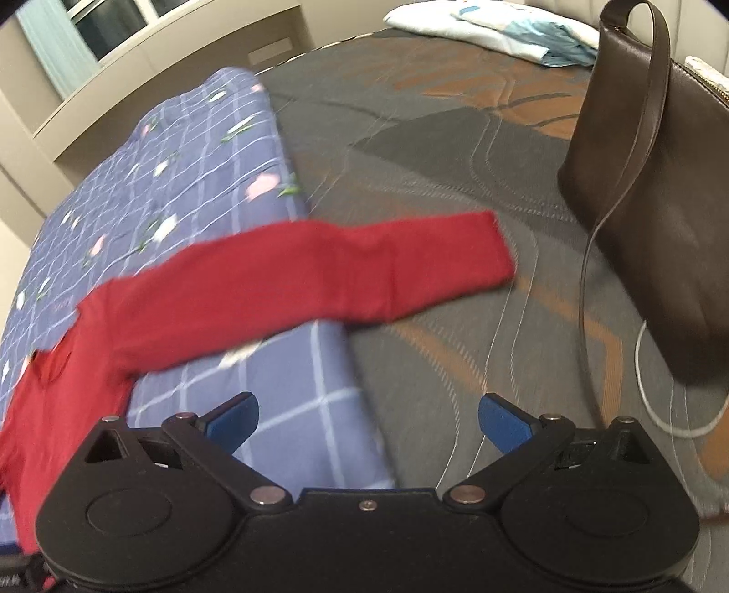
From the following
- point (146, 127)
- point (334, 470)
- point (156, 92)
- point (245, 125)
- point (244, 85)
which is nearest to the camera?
point (334, 470)

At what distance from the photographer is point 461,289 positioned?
28.1 cm

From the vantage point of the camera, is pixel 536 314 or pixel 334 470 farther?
pixel 536 314

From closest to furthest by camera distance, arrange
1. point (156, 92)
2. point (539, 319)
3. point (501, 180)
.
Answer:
point (539, 319) → point (501, 180) → point (156, 92)

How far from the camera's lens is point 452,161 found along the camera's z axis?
0.38 m

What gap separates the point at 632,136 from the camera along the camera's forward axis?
18.9cm

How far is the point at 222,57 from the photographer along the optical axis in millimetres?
1333

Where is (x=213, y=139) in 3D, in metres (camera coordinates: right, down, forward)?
(-0.280, -0.315, 0.507)

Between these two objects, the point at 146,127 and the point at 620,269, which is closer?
the point at 620,269

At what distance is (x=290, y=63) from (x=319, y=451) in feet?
3.43

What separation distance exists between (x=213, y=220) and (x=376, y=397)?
288mm

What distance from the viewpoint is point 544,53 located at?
0.46 meters

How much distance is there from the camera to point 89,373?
30.2 centimetres

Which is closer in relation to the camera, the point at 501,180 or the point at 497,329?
the point at 497,329

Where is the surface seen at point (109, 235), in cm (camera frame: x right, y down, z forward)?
(-48.3, -14.9, 48.4)

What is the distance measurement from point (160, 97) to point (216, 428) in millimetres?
1965

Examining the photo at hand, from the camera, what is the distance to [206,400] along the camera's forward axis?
252 millimetres

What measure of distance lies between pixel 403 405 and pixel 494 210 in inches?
8.68

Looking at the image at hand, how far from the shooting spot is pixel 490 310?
27.3cm

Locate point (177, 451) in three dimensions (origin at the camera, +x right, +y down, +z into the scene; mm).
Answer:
(-49, 34, 71)

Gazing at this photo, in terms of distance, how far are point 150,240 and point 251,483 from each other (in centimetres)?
47.5

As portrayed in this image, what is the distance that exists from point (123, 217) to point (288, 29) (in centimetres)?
166.3

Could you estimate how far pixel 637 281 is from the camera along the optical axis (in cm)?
22.5
